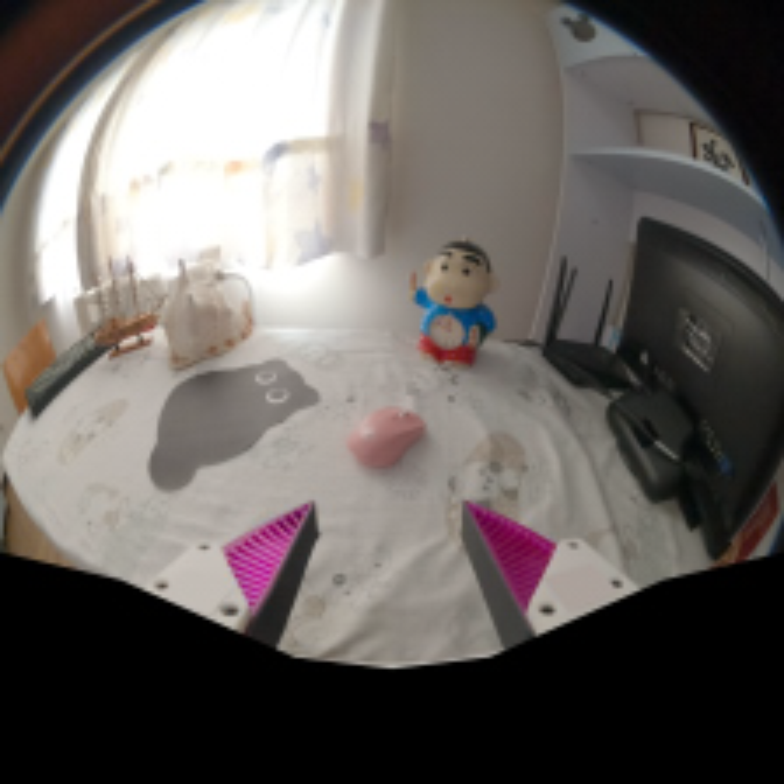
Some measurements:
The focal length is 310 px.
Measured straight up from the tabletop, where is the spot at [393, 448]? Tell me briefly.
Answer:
It's 0.017 m up.
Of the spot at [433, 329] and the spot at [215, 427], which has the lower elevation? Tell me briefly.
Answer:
The spot at [215, 427] is lower.
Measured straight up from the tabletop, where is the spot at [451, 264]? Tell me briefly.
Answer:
It's 0.186 m up.
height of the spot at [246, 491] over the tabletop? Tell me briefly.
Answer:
Its height is 0.000 m.
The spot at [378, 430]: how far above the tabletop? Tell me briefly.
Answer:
Its height is 0.031 m.
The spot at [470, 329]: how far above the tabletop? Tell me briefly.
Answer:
It's 0.080 m up.
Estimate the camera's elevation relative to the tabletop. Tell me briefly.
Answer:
The camera is at 0.284 m.
